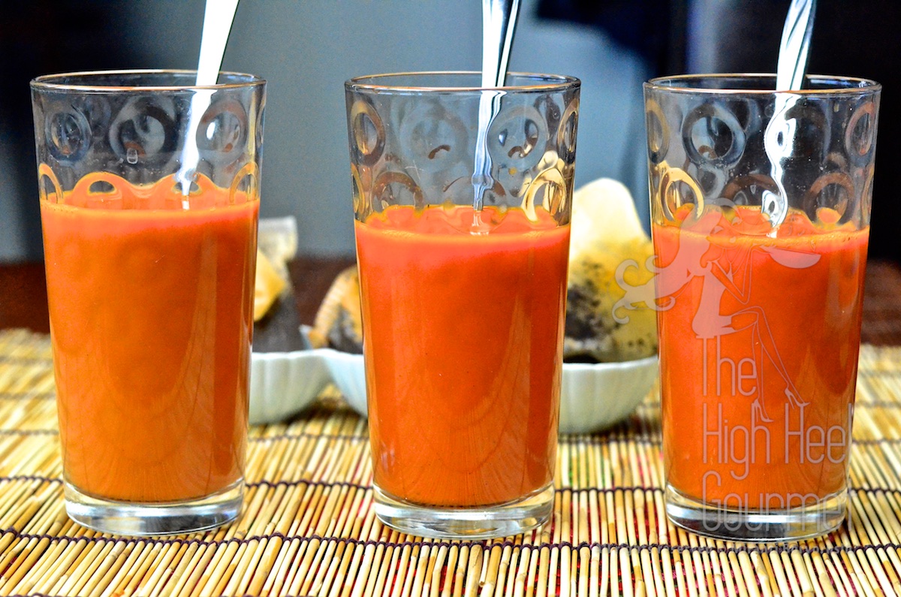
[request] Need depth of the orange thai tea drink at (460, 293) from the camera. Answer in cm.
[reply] 48.4 cm
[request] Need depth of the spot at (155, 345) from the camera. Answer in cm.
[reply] 49.2 cm
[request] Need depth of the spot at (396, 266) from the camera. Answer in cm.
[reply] 48.9 cm
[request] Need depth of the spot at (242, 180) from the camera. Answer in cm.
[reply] 49.6 cm
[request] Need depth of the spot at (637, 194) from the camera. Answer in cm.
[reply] 60.4 cm
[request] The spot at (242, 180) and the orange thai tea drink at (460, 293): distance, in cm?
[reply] 7.6 cm
